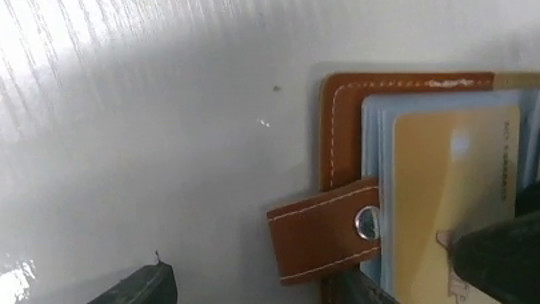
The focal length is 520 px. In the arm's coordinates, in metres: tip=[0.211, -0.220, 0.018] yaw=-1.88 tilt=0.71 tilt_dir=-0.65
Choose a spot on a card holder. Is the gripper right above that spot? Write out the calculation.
Card holder: pixel (316, 239)
Where the gripper would land: (247, 263)
Gap right in the picture ≈ 0.015 m
Gap up in the picture ≈ 0.012 m
Picture right, in the arm's axes = (cos(yaw), sin(yaw)) = (cos(-1.88), sin(-1.88)) = (-0.304, -0.953)
Picture up, in the arm's axes = (-sin(yaw), cos(yaw)) = (0.953, -0.304)
Move = gap right · picture right + gap up · picture up = 0.015 · (-0.304, -0.953) + 0.012 · (0.953, -0.304) = (0.007, -0.018) m
Target = tip + move = (0.211, -0.220) + (0.007, -0.018) = (0.218, -0.238) m
Distance to move = √(0.007² + (-0.018)²) = 0.019 m
Lined up (within 0.02 m)? 0.019 < 0.02, so yes
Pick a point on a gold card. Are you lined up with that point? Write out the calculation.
Gold card: pixel (454, 158)
Where the gripper would land: (247, 263)
Gap right in the picture ≈ 0.056 m
Gap up in the picture ≈ 0.034 m
Picture right, in the arm's axes = (cos(yaw), sin(yaw)) = (cos(-1.88), sin(-1.88)) = (-0.304, -0.953)
Picture up, in the arm's axes = (-sin(yaw), cos(yaw)) = (0.953, -0.304)
Move = gap right · picture right + gap up · picture up = 0.056 · (-0.304, -0.953) + 0.034 · (0.953, -0.304) = (0.015, -0.064) m
Target = tip + move = (0.211, -0.220) + (0.015, -0.064) = (0.226, -0.284) m
Distance to move = √(0.015² + (-0.064)²) = 0.066 m
Lined up (within 0.02 m)? 0.066 ≥ 0.02, so no
